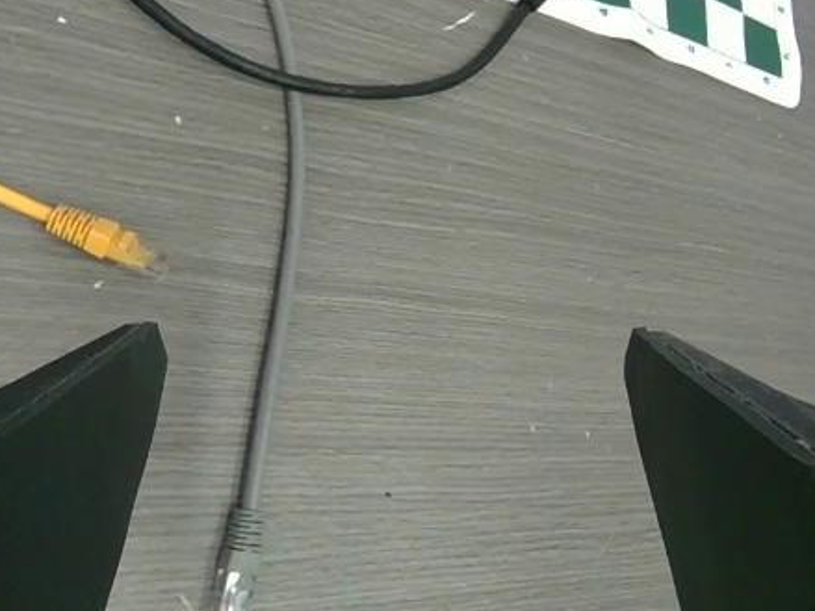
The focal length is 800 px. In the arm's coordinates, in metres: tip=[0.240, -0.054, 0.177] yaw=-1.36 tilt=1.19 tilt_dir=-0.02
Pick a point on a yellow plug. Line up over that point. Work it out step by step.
Yellow plug: at (75, 225)
Spot straight below the gripper: (158, 395)
Error right in the picture ≈ -0.036 m
Error up in the picture ≈ 0.056 m
Picture right, in the arm's axes = (cos(yaw), sin(yaw)) = (cos(-1.36), sin(-1.36)) = (0.209, -0.978)
Picture up, in the arm's axes = (-sin(yaw), cos(yaw)) = (0.978, 0.209)
Move = error right * picture right + error up * picture up = -0.036 * (0.209, -0.978) + 0.056 * (0.978, 0.209) = (0.047, 0.047) m
New position = tip + move = (0.240, -0.054) + (0.047, 0.047) = (0.287, -0.007) m
Distance to move = sqrt(0.047^2 + 0.047^2) = 0.066 m
Lined up to begin with (within 0.02 m)? 0.066 >= 0.02, so no
